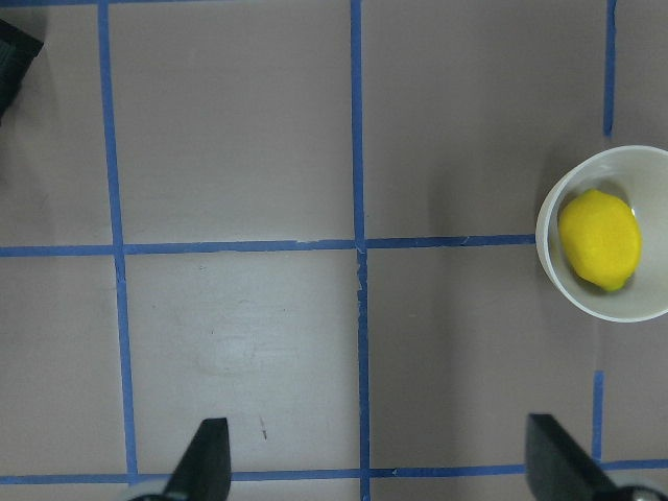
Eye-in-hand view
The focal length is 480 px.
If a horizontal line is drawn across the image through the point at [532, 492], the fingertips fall above it.
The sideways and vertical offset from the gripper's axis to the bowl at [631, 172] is 25.5cm to the right and 9.8cm up.
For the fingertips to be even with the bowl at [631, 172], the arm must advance 29.7cm.
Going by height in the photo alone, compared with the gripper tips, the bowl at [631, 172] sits higher.
